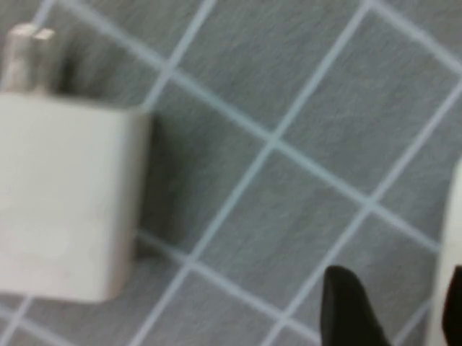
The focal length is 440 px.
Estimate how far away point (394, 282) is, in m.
0.154
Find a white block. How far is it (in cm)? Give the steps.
Position in the image: (65, 194)
Edges: (52, 298), (76, 100)
Apparent size = √((76 − 52)² + (298 − 100)²) = 199 px
Physical size ≈ 5.3 cm
Depth = focal length × physical size / apparent size = 440 × 5.3 / 199 = 11.7 cm
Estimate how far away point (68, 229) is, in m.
0.115
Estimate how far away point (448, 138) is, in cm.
14.2
